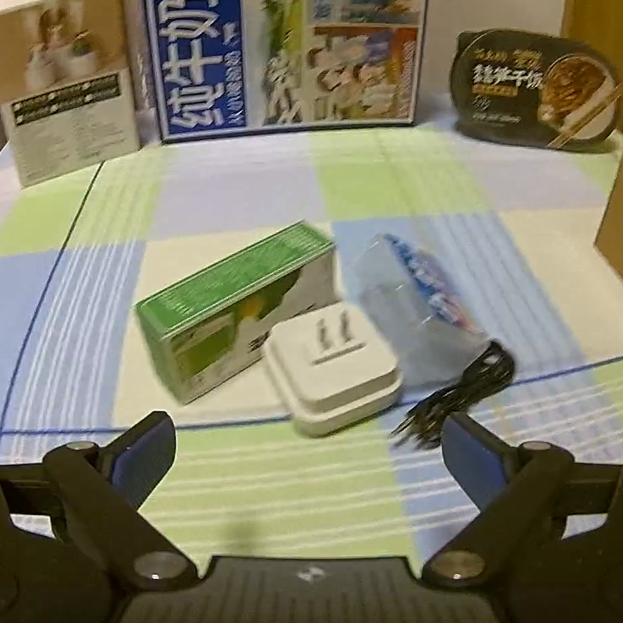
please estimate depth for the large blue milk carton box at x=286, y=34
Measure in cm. 44.4cm
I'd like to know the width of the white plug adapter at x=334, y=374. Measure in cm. 6.4cm
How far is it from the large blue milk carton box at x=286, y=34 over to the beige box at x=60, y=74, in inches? 8.6in
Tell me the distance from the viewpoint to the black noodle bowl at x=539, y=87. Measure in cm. 48.1cm
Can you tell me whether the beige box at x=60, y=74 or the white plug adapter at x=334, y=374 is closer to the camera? the white plug adapter
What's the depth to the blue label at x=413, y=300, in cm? 26.2cm
